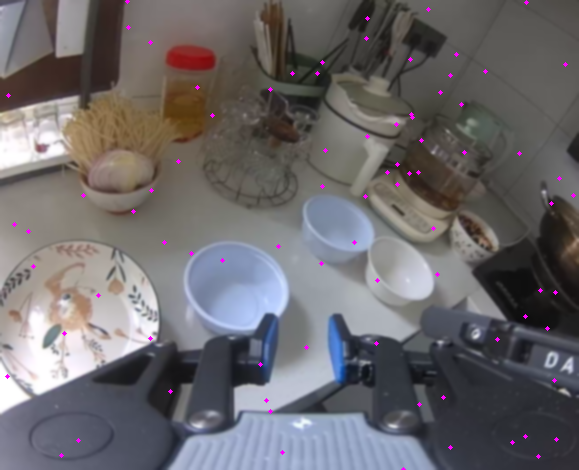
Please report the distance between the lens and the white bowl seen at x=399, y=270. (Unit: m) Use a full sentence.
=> The estimated depth of the white bowl seen at x=399, y=270 from the camera is 0.518 m.
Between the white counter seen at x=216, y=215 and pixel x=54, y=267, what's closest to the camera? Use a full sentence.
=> Comparing the white counter seen at x=216, y=215 and pixel x=54, y=267, the smaller distance from the camera belongs to pixel x=54, y=267.
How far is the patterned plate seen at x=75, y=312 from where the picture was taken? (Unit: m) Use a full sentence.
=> The patterned plate seen at x=75, y=312 sits 0.281 m from the camera.
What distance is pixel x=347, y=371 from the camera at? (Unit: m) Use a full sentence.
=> Pixel x=347, y=371 lies at roughly 0.101 m from the camera.
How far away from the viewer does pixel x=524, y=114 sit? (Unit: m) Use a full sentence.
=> The camera's distance to pixel x=524, y=114 comes out to 0.844 m.
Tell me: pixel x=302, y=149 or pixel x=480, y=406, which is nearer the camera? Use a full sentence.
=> Between pixel x=302, y=149 and pixel x=480, y=406, the one more in the foreground is pixel x=480, y=406.
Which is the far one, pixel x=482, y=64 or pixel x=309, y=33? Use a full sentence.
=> Of pixel x=482, y=64 and pixel x=309, y=33, the more distant from the viewpoint is pixel x=482, y=64.
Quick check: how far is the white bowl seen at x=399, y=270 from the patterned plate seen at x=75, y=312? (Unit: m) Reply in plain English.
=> Straight-line distance, the white bowl seen at x=399, y=270 to the patterned plate seen at x=75, y=312: 0.465 m.
